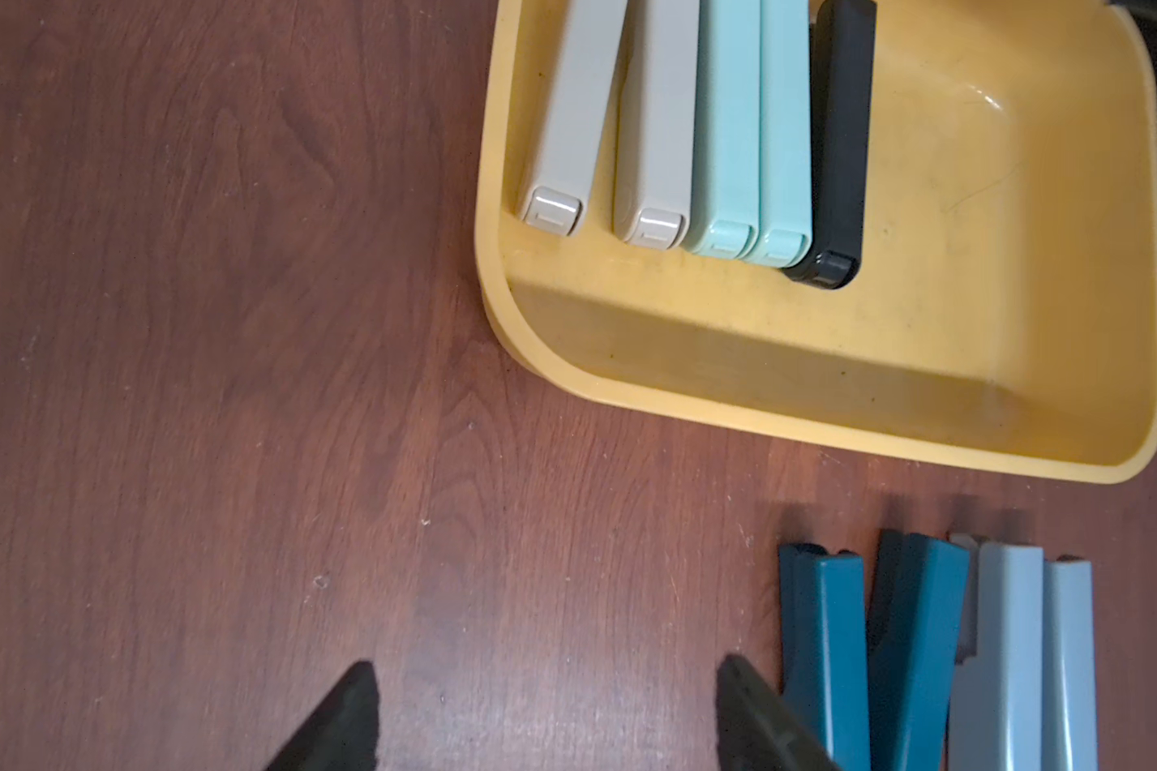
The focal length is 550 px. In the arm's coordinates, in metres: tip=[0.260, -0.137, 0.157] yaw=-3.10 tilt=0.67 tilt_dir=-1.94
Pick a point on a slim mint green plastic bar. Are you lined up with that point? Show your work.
Slim mint green plastic bar: at (724, 201)
Going straight down, the gripper lands at: (453, 531)
Gap right in the image: about 0.112 m
Gap up in the image: about 0.134 m
Image right, in the arm's axes = (cos(yaw), sin(yaw)) = (cos(-3.10), sin(-3.10)) = (-0.999, -0.042)
Image up, in the arm's axes = (-sin(yaw), cos(yaw)) = (0.042, -0.999)
Move = gap right * image right + gap up * image up = 0.112 * (-0.999, -0.042) + 0.134 * (0.042, -0.999) = (-0.106, -0.139) m
Target = tip + move = (0.260, -0.137) + (-0.106, -0.139) = (0.154, -0.276) m
Length of the move = sqrt((-0.106)^2 + (-0.139)^2) = 0.175 m
Lined up (within 0.02 m)? 0.175 >= 0.02, so no
